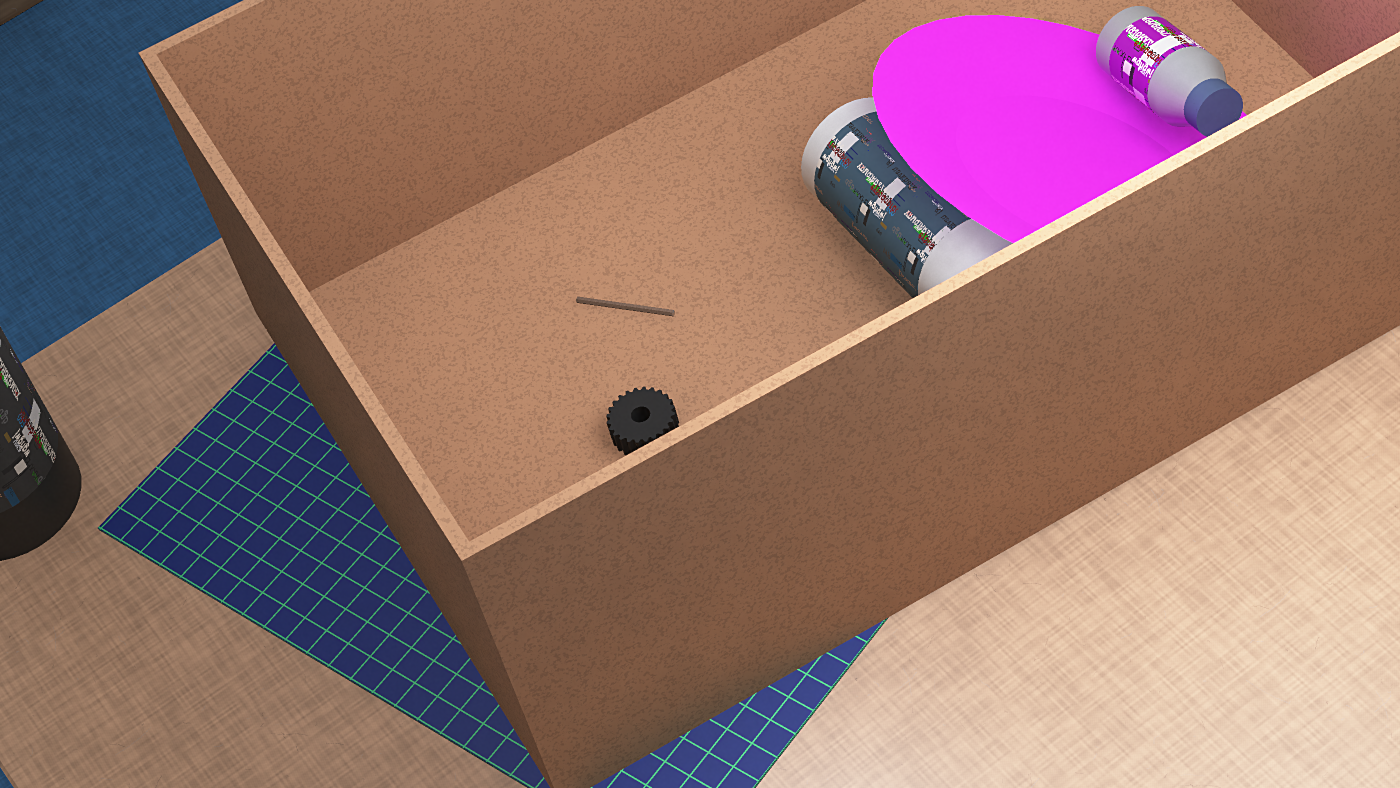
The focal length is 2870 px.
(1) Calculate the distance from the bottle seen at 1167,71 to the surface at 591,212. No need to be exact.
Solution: 35 cm
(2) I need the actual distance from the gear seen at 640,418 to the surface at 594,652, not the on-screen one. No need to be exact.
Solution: 24 cm
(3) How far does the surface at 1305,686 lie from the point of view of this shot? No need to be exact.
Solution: 143 cm
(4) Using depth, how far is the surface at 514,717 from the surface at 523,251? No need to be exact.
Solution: 34 cm
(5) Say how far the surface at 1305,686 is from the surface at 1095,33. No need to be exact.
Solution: 44 cm
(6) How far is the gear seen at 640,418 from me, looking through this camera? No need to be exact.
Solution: 159 cm
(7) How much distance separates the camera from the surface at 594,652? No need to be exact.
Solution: 138 cm
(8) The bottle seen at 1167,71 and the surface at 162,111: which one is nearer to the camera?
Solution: the bottle seen at 1167,71
